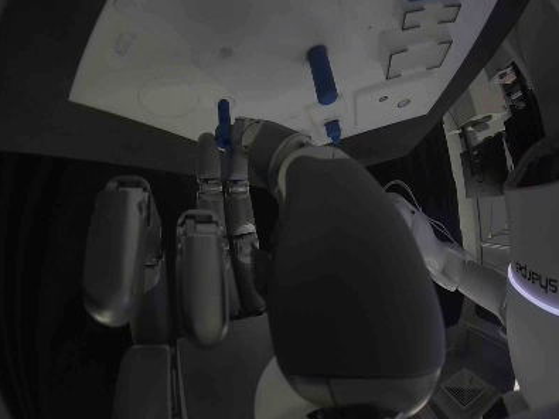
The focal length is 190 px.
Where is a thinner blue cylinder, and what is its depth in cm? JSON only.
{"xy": [324, 84], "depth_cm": 12.6}
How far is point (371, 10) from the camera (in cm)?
10.5
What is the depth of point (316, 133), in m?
0.31
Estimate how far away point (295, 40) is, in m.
0.12
